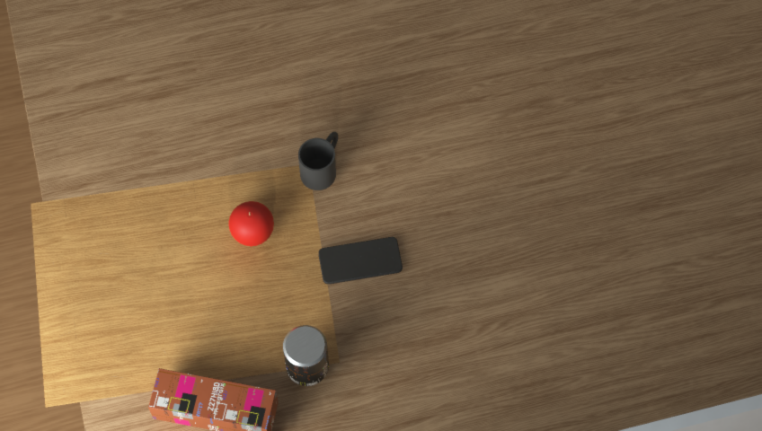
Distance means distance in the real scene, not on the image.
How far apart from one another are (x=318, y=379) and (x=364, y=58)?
65.4cm

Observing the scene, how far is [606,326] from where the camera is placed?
2.66 meters

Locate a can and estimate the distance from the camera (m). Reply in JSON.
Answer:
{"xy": [305, 355], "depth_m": 2.520}

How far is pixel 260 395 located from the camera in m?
2.54

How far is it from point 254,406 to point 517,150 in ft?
2.29

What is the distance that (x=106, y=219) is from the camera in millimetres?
2743

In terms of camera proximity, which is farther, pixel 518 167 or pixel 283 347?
pixel 518 167

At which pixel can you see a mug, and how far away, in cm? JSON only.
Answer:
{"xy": [318, 162], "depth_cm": 278.9}

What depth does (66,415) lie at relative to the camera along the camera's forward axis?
11.512 feet

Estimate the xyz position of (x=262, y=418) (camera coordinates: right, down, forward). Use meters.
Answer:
(-0.197, 0.339, 2.519)

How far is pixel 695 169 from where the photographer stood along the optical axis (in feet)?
9.15

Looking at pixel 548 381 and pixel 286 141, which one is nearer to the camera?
pixel 548 381

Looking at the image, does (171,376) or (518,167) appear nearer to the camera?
(171,376)

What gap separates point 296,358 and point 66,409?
1.18 m

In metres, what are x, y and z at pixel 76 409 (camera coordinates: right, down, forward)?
(-0.707, 0.450, 3.515)

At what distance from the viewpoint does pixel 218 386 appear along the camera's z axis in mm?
2542

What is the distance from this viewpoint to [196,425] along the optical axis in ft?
8.43

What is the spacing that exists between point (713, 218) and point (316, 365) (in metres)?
0.78

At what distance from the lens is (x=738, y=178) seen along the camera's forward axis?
109.57 inches
